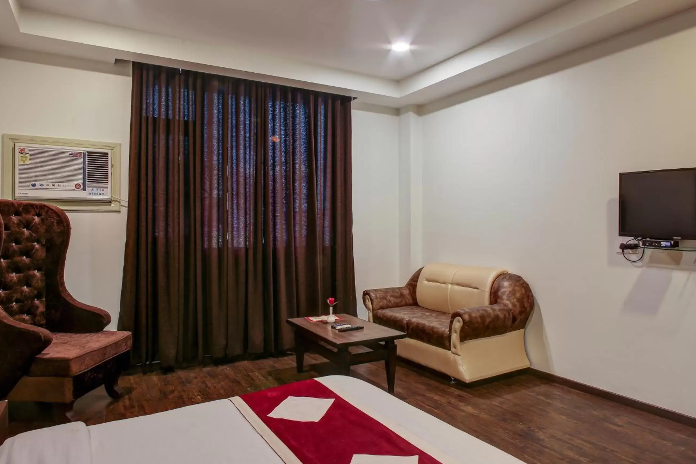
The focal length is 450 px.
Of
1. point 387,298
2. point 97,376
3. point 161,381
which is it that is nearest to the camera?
point 97,376

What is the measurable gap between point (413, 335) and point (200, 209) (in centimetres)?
225

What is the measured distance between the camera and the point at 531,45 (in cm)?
351

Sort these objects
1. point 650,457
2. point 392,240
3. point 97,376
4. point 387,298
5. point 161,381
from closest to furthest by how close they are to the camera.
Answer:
point 650,457
point 97,376
point 161,381
point 387,298
point 392,240

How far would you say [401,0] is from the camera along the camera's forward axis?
3.22m

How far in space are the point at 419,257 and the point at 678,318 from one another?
8.94 feet

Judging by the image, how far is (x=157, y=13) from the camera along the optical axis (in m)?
3.42

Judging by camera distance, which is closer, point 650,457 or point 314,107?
point 650,457

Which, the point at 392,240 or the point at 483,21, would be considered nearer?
the point at 483,21

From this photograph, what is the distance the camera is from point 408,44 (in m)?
3.99

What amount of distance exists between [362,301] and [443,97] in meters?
2.46

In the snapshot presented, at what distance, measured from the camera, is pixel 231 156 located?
14.4 ft

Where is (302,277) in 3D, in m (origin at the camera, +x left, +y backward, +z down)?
(0.47, -4.74, 0.47)

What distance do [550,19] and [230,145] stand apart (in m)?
2.95

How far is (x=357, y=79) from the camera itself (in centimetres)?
475

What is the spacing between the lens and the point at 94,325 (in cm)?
335

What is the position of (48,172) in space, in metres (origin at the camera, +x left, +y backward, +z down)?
(2.43, -3.74, -0.48)

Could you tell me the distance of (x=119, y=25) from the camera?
3.66m

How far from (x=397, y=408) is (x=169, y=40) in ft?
11.6

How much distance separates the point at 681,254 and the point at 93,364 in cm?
389

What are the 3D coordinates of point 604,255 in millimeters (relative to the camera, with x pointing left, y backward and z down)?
(-1950, -3396, 177)

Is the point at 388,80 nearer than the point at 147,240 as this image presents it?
No

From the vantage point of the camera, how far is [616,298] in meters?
3.30
